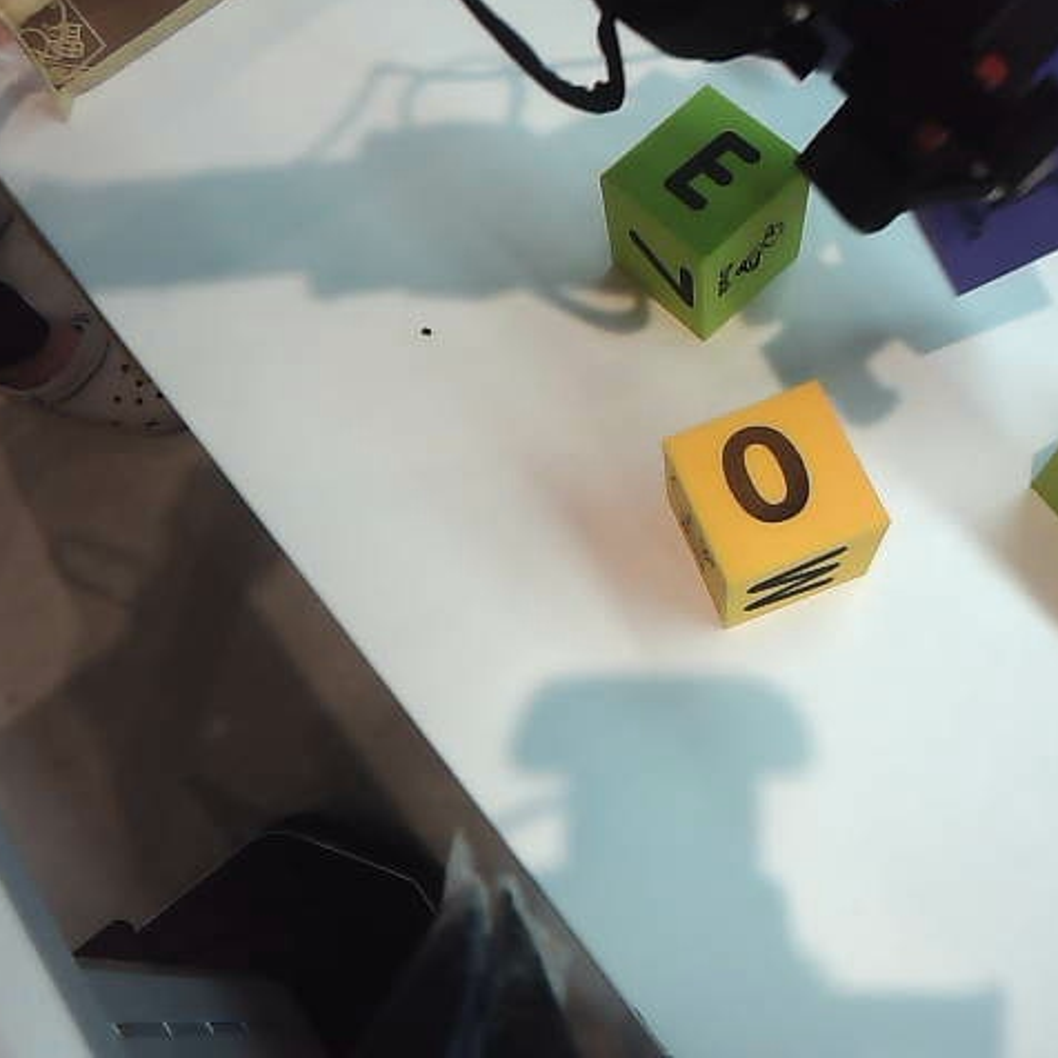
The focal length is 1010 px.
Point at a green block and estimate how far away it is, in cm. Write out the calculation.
Pixel: (705, 201)
Opposite edges: (634, 277), (780, 140)
Span in pixels = √((780 − 634)² + (277 − 140)²) = 200 px
Real span ≈ 6.9 cm
Distance = focal length × real span / span in pixels = 1010 × 6.9 / 200 = 34.8 cm
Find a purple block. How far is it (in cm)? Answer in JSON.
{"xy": [981, 241], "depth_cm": 28.0}
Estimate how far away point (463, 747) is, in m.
0.326
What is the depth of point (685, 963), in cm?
29.7
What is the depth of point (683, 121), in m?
0.335
